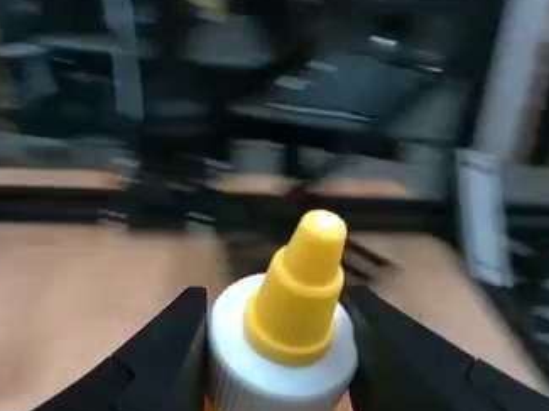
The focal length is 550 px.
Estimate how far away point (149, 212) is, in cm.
69.4
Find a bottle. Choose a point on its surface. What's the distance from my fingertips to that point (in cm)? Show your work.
Where the fingertips would meet: at (271, 312), depth: about 11.0 cm
Bottle: at (281, 340), depth: about 8.6 cm
Forward = object depth - fingertip depth = 8.6 - 11.0 = -2.4 cm
Right of the fingertips: about -0.1 cm
Down from the fingertips: about 0.0 cm
Total distance = sqrt(forward^2 + right^2 + down^2) = sqrt((-2.4)^2 + (-0.1)^2 + 0.0^2) = 2.4 cm
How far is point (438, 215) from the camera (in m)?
0.710
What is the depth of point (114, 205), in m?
0.718
